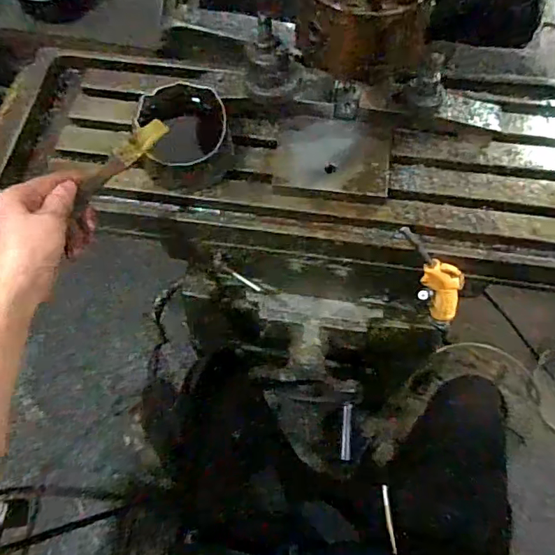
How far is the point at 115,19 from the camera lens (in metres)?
1.323

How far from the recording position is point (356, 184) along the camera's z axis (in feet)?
1.815

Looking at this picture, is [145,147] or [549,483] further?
[549,483]

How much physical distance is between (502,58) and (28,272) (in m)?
0.600

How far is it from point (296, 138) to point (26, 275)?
1.115 ft

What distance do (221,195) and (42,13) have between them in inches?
40.66

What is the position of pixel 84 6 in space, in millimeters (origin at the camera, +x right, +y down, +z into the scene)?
(-497, -699, 1274)

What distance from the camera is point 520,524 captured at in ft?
4.107

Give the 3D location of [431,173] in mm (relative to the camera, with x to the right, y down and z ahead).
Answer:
(181, -123, 581)

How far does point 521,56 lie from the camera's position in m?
0.619

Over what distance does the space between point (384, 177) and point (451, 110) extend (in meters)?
0.106

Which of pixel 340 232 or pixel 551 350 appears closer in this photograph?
pixel 340 232

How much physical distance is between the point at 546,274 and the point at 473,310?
0.882 metres

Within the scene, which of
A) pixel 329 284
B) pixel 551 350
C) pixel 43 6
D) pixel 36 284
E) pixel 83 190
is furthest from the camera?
pixel 551 350

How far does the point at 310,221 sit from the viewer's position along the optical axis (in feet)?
1.860

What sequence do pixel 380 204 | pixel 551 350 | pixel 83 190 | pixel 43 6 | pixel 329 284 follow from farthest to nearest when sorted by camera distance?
pixel 551 350
pixel 43 6
pixel 329 284
pixel 380 204
pixel 83 190

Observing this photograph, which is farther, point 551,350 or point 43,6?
point 551,350

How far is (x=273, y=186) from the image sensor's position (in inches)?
22.11

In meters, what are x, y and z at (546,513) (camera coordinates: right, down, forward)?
(0.680, 0.596, 1.246)

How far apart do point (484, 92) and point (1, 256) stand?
0.580m

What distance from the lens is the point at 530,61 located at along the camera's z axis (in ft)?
2.031

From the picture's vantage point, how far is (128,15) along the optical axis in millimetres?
1330

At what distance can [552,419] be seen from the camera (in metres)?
1.328
